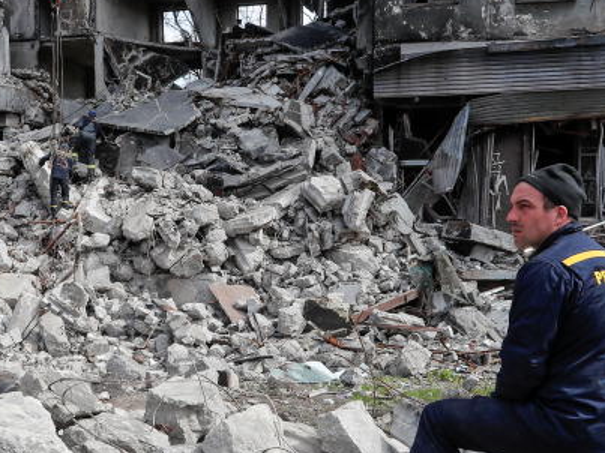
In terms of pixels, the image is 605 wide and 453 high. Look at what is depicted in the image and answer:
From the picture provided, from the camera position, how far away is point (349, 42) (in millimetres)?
15834

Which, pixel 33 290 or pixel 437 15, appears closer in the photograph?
pixel 33 290

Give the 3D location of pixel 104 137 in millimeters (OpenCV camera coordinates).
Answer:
(-4287, -1899, 13620)

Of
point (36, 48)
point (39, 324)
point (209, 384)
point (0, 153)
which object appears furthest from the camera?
point (36, 48)

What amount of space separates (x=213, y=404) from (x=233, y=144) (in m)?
8.01

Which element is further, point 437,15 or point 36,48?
point 36,48

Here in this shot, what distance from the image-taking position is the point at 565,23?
525 inches

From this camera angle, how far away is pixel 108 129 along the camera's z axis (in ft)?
44.9

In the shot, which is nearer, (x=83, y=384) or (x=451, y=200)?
(x=83, y=384)

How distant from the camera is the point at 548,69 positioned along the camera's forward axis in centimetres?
1254

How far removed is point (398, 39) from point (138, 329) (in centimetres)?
881

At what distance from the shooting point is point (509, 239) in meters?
10.7

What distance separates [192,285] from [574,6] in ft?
31.2

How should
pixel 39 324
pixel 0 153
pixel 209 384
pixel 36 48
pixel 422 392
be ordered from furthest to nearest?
1. pixel 36 48
2. pixel 0 153
3. pixel 39 324
4. pixel 422 392
5. pixel 209 384

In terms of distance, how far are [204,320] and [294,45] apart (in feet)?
32.4

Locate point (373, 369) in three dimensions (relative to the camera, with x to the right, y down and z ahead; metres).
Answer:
(0.75, 1.59, 7.18)

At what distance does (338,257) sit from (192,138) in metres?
4.56

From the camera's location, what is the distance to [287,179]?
425 inches

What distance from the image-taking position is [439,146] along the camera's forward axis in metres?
13.6

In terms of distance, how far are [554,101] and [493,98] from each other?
107 centimetres

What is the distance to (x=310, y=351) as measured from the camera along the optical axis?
7.58m

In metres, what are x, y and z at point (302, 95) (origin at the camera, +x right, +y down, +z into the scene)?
(-0.06, -2.83, 14.31)

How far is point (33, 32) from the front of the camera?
18.8m
